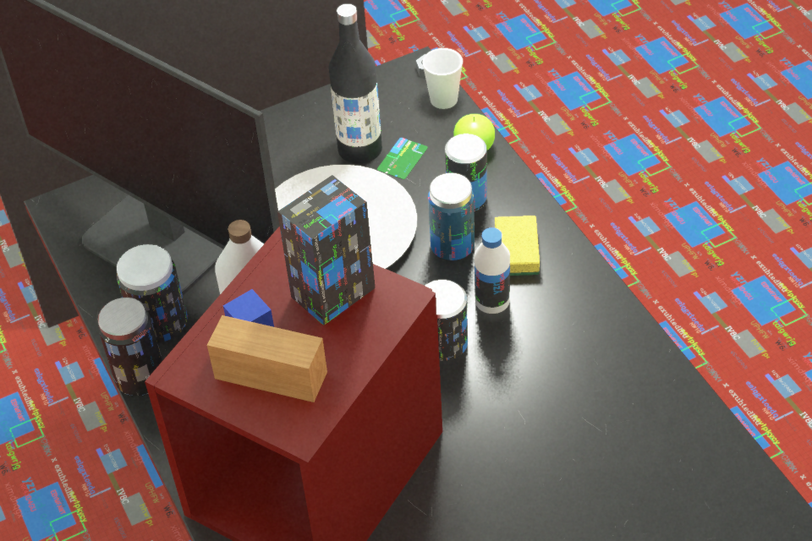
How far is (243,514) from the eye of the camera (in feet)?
6.936

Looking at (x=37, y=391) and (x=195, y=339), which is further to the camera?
(x=37, y=391)

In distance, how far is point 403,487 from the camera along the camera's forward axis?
84.52 inches

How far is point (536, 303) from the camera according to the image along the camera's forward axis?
2.355 m

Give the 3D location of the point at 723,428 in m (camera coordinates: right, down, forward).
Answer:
(0.457, 0.227, 2.188)

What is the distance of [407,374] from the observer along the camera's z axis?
1.988m

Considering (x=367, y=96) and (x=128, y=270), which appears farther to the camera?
(x=367, y=96)

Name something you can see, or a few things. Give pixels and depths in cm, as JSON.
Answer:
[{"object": "block", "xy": [267, 358], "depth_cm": 182.4}, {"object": "bottle", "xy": [492, 273], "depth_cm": 227.4}]

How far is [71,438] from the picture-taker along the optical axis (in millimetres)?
3038

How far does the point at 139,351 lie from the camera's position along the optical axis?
2.196 metres

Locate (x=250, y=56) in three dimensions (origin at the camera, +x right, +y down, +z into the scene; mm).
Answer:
(-305, -421, 2982)

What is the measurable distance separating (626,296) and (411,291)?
0.510 meters

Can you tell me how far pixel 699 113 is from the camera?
3.562 m

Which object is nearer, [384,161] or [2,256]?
[384,161]

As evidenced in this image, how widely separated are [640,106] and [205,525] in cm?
184.7

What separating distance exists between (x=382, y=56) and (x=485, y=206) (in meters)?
1.335

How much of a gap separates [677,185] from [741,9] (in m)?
0.642

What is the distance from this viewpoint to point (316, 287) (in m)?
1.888
